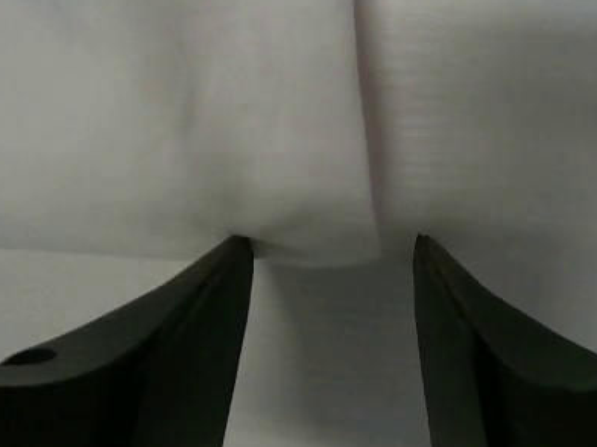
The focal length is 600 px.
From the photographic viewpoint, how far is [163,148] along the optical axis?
157 mm

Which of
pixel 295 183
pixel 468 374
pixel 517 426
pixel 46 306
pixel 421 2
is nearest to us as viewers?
pixel 517 426

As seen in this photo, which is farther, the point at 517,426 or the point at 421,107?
the point at 421,107

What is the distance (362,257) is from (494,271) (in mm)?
33

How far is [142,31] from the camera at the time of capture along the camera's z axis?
147 mm

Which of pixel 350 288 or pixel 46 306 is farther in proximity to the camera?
pixel 46 306

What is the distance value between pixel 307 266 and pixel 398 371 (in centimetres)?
3.8

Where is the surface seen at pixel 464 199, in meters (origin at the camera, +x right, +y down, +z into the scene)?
(0.039, -0.006, 0.139)

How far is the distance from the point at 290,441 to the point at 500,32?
0.420ft

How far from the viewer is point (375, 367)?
0.16 metres

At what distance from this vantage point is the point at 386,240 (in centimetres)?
14.8

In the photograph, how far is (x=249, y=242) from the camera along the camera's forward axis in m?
0.15

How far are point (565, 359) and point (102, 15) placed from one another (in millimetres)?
131

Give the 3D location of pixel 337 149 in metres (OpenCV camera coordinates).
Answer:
(0.010, -0.018, 0.144)

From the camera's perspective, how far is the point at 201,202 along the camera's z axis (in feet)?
0.53

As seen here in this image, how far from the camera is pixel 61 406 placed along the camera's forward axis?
57 mm

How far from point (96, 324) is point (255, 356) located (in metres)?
0.08

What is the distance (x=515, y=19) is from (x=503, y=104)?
1.9 cm

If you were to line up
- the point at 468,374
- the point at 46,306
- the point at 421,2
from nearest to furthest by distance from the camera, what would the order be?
the point at 468,374
the point at 421,2
the point at 46,306

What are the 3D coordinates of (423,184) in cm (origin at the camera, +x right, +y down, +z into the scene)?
(3.0, -0.9, 14.0)

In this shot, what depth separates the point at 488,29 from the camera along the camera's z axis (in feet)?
0.41

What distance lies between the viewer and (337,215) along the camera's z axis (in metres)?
0.15

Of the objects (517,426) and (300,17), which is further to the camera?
(300,17)
